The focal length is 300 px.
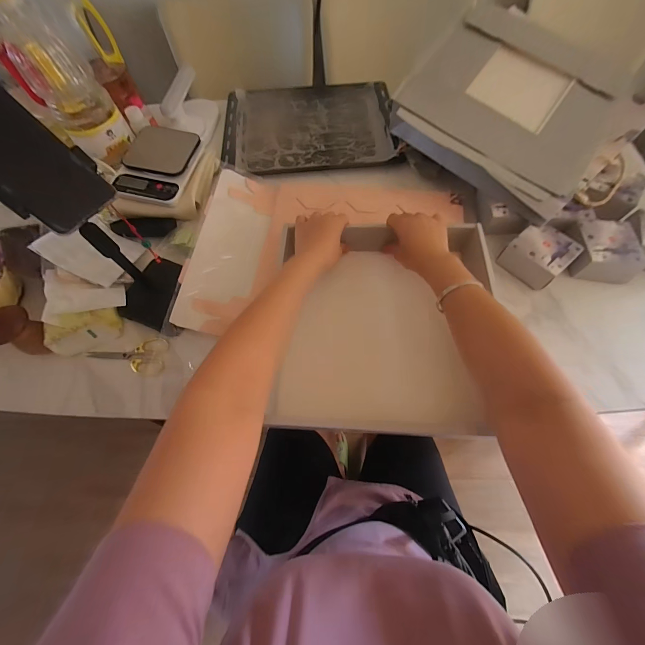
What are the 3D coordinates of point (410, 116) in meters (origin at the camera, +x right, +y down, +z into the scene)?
(0.157, -0.370, 0.531)

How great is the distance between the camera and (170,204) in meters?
0.55

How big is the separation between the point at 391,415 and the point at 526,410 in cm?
22.1

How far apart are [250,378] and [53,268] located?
0.39 m

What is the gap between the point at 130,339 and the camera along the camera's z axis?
0.49 m

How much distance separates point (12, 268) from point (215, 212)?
338mm

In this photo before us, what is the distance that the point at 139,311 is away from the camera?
1.659 ft

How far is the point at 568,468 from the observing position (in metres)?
0.24

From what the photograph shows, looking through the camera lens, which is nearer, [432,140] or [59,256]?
[59,256]

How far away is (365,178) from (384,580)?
636 millimetres

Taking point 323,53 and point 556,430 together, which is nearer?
point 556,430

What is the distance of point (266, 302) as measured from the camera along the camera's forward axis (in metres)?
0.35

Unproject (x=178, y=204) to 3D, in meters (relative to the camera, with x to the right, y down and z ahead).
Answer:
(-0.270, -0.221, 0.554)

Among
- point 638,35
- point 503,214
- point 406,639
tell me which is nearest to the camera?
point 406,639

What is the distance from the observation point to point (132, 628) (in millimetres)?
156

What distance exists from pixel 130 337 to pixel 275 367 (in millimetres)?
291

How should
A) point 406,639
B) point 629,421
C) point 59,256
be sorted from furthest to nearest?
point 629,421, point 59,256, point 406,639

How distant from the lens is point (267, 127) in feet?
2.27

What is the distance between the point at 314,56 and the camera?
88.3 centimetres

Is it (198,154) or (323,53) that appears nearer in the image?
(198,154)

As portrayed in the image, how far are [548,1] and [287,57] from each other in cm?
79.7

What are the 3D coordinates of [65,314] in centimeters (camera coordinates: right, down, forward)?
(-37.9, -1.2, 43.5)

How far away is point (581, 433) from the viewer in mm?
251
